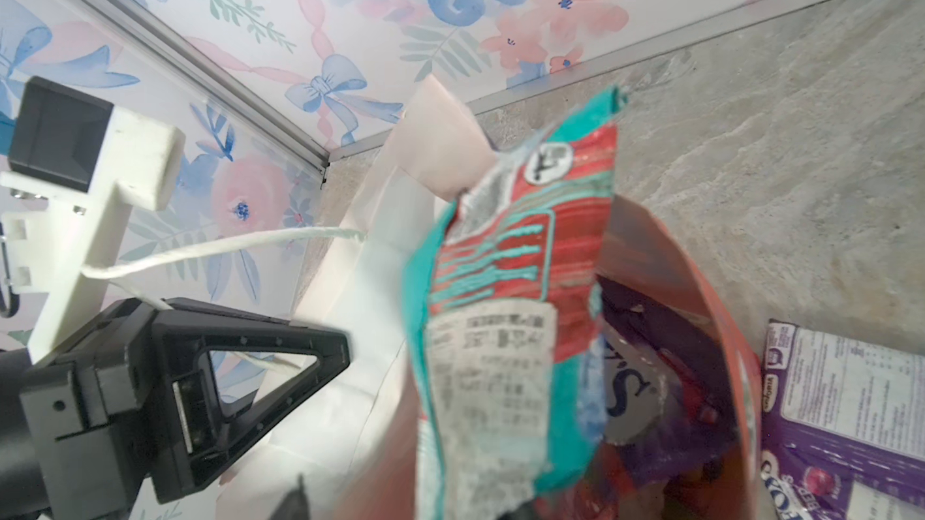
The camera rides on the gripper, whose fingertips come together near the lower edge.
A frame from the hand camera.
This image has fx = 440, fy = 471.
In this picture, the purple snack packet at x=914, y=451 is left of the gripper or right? right
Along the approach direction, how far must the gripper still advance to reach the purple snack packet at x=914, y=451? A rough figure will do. 9cm
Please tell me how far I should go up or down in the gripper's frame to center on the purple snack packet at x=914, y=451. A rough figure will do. down 9cm
